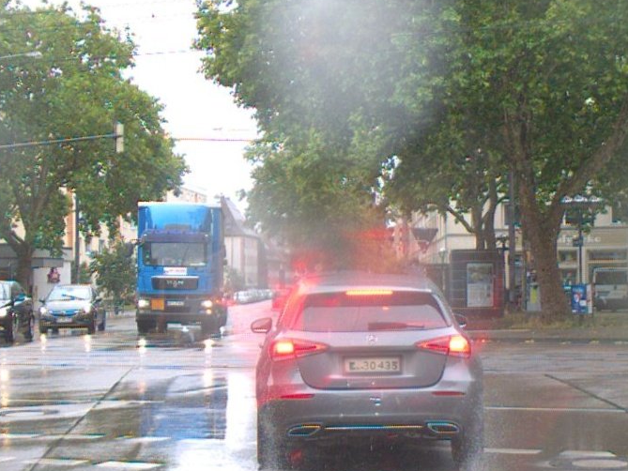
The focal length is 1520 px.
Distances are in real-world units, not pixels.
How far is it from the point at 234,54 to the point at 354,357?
35532mm

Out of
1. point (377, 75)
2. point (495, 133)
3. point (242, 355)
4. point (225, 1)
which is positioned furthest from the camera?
point (495, 133)

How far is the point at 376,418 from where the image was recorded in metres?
11.0

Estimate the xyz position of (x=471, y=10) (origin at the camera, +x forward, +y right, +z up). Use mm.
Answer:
(43483, 4505, 6117)

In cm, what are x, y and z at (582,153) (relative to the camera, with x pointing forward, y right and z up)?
(5639, 999, 292)

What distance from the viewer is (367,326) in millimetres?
11169

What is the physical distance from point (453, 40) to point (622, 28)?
466 centimetres

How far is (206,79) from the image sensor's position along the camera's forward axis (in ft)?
156

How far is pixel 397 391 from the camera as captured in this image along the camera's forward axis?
11034 millimetres

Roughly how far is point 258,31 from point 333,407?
117 feet

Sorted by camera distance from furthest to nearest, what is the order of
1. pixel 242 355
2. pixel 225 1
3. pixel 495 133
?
pixel 495 133, pixel 225 1, pixel 242 355

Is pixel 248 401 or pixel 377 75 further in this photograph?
pixel 377 75

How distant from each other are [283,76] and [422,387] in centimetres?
4023

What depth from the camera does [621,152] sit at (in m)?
54.6

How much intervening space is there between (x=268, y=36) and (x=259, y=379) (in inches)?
1364

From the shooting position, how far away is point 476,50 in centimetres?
4218

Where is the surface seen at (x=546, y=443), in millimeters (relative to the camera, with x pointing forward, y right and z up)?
(10974, 1698, -1443)

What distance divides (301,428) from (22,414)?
679 centimetres

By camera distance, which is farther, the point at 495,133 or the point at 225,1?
the point at 495,133

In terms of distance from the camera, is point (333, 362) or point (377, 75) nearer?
point (333, 362)

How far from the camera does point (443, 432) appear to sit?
11.0 metres

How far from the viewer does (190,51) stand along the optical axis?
4777 cm

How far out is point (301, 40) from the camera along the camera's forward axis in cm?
4590
